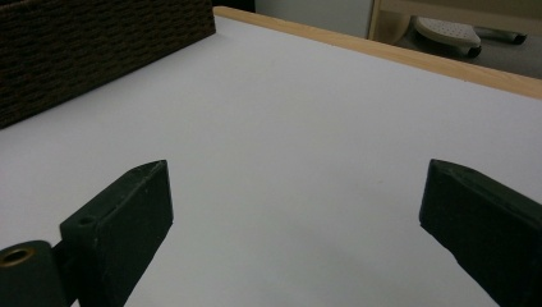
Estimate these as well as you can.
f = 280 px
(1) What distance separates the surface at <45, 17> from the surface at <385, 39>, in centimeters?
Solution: Looks like 162.1 centimeters.
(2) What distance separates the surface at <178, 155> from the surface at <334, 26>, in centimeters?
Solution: Looks like 146.0 centimeters.
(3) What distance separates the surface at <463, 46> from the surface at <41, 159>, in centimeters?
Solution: Looks like 189.4 centimeters.
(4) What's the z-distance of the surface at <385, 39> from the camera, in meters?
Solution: Estimated at 1.574 meters.
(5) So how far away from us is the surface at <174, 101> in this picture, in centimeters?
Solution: It's 37.4 centimeters away.
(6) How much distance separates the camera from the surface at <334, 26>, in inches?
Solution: It's 59.2 inches away.
